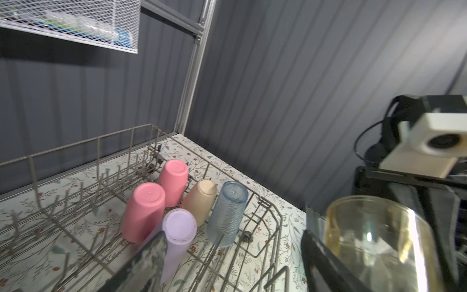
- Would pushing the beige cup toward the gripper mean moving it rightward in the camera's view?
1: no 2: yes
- 2
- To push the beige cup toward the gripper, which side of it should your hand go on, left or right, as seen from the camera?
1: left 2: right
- 1
